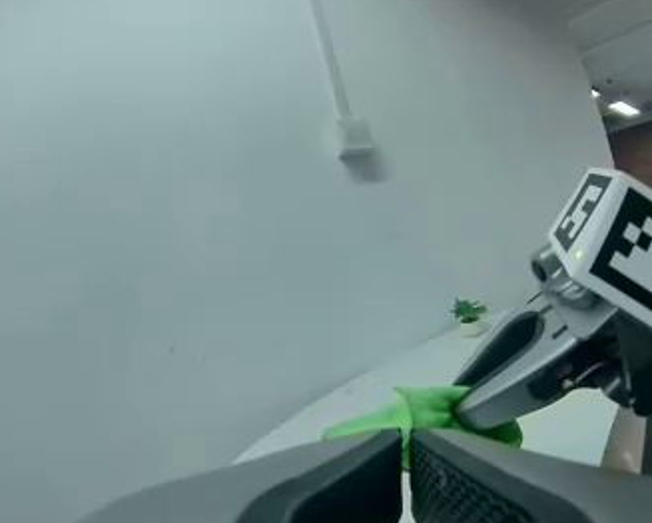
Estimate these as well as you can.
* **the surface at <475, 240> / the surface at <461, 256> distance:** 8cm
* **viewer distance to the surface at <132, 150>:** 60cm
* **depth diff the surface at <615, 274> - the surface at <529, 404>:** -5cm
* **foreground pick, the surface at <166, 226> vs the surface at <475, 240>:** the surface at <166, 226>
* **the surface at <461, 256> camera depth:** 85cm
